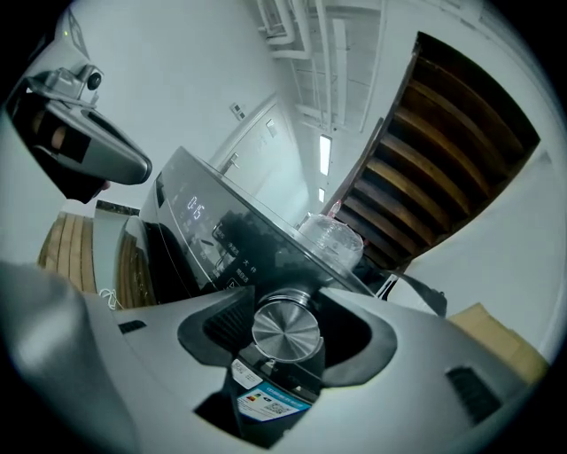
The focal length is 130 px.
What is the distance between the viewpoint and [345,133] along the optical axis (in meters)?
1.821

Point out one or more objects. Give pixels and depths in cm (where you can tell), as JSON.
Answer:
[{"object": "clear plastic container", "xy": [332, 235]}, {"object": "round metal dial", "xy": [287, 331], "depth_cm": 8.8}]

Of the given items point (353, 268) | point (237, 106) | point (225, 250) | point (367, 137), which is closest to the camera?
point (225, 250)

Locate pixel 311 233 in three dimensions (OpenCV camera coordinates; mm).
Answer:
(205, 65, 1015)

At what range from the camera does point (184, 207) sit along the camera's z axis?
17.2 centimetres

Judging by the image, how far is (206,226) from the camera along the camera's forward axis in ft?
0.483

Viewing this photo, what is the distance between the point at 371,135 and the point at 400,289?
1.625 m

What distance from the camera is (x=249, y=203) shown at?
0.466ft

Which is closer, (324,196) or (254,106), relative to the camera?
(254,106)

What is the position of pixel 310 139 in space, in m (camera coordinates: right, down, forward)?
(0.552, -1.832, 2.559)

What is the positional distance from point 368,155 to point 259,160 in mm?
1485

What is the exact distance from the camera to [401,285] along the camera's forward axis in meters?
0.742

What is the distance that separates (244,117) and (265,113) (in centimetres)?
31.8

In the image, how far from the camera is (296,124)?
1.962 m

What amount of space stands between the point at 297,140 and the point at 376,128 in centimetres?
147.6

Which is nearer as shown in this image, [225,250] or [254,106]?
[225,250]

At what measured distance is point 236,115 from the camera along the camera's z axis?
119.0cm

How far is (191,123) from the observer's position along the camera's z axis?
91.2cm
